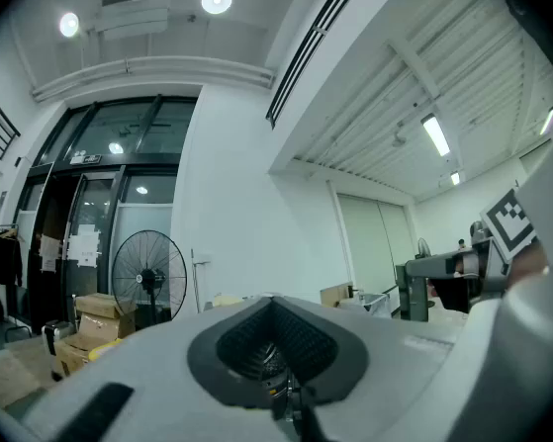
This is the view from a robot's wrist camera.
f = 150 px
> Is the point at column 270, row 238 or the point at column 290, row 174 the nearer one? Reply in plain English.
I'd say the point at column 270, row 238.
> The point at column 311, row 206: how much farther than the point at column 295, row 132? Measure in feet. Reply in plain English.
2.3 ft, approximately.
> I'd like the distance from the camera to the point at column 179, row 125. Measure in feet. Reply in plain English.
Looks like 6.9 ft.
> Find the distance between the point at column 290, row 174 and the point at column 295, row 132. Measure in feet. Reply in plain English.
I'd say 2.6 ft.
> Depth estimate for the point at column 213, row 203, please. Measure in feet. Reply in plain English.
Around 5.2 ft.
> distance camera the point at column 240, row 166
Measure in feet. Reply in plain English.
6.2 ft or so.
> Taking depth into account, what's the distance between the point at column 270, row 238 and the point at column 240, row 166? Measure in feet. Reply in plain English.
Estimated: 3.4 ft.
